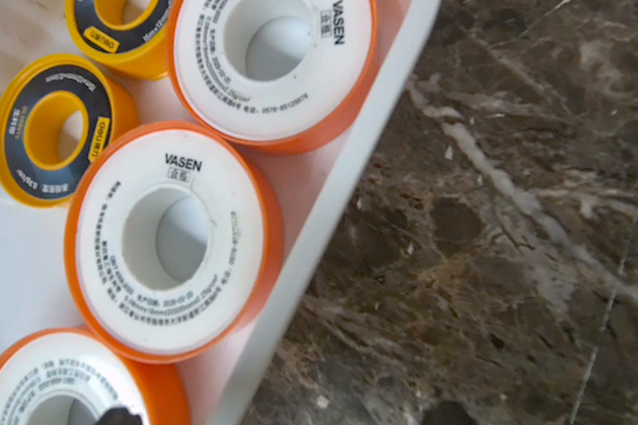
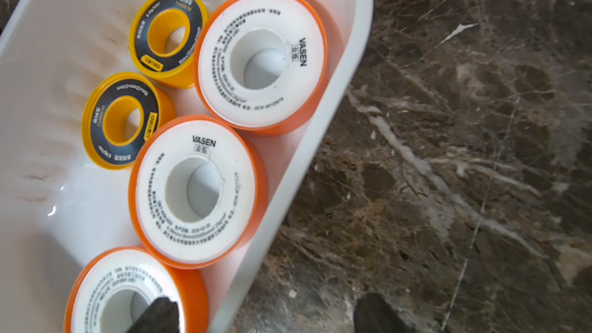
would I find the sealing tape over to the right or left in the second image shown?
Left.
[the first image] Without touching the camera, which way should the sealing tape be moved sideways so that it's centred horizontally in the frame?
Right.
